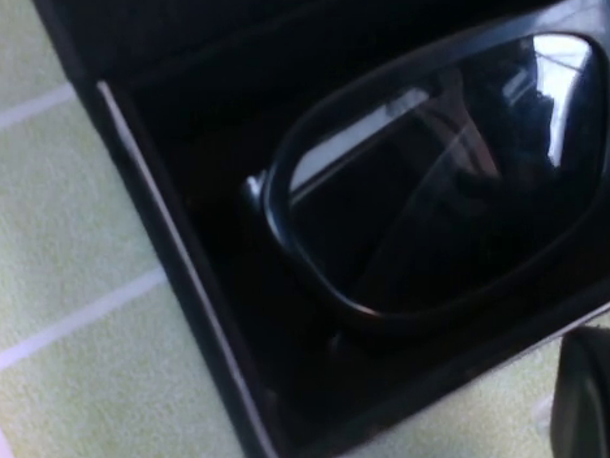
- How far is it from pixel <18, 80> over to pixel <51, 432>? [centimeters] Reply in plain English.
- The estimated distance from pixel <51, 432> to pixel <18, 80> is 6.7 centimeters.
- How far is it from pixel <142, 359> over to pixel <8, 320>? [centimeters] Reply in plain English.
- The estimated distance from pixel <8, 320> to pixel <142, 359> is 2.5 centimeters.
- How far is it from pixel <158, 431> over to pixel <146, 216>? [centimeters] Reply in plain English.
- The estimated distance from pixel <146, 216> to pixel <158, 431> is 3.9 centimeters.
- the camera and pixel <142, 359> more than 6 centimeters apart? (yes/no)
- yes
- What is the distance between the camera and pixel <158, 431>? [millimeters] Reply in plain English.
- Relative to the camera, pixel <158, 431> sits at a depth of 141 millimeters.
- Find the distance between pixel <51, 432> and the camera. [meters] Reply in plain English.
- Pixel <51, 432> appears at a camera distance of 0.139 meters.
